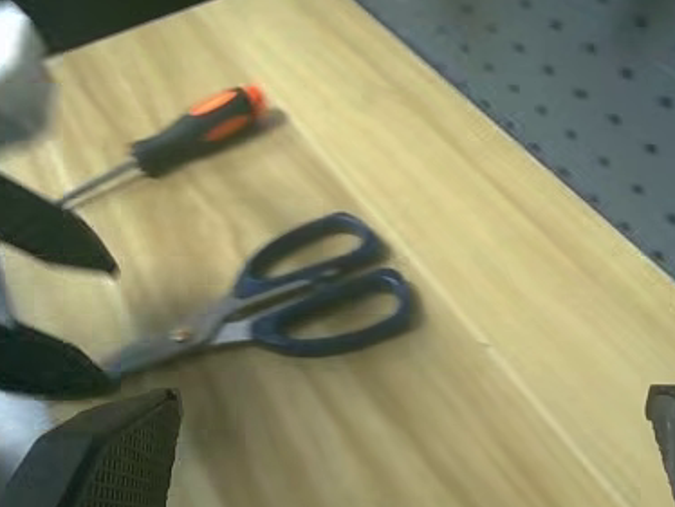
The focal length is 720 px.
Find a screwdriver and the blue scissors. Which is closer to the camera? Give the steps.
Screwdriver: pixel (226, 116), depth ~ 42.4 cm
Blue scissors: pixel (262, 307), depth ~ 35.8 cm
Comparison: 35.8 < 42.4
Answer: blue scissors
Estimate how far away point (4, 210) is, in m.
0.278
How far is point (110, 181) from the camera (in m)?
0.431
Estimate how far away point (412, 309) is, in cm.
35.1
